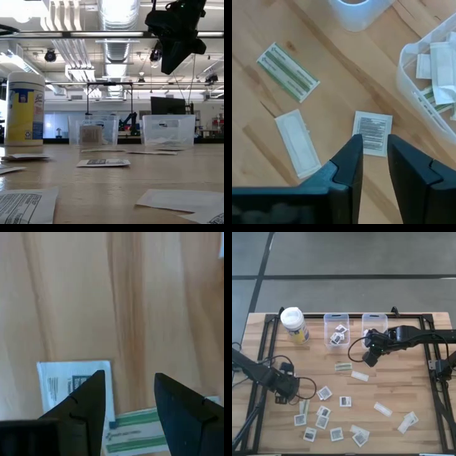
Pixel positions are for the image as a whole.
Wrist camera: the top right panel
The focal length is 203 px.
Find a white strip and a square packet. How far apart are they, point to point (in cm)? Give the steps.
White strip: at (297, 143), depth ≈ 27.5 cm
Square packet: at (372, 132), depth ≈ 27.5 cm
Difference in the image plane ≈ 10.4 cm
Depth difference = 27.5 - 27.5 = 0.0 cm
Straight-line distance = √(difference in the image plane² + depth difference²) = √(10.4² + 0.0²) = 10.4 cm
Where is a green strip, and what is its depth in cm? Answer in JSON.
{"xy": [287, 71], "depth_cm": 28.1}
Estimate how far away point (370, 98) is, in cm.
28.1
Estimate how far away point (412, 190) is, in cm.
7.4
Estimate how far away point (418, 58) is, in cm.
28.2
